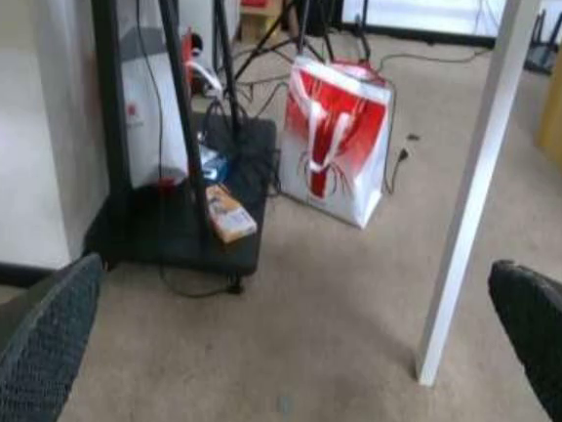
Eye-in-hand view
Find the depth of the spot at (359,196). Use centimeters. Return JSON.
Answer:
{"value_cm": 137.0}
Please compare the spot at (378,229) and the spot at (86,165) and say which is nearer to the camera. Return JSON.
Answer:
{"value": "spot at (86,165)"}
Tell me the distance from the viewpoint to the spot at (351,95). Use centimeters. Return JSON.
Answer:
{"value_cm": 130.9}
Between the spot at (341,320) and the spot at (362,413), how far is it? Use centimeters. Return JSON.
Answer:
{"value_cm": 21.5}
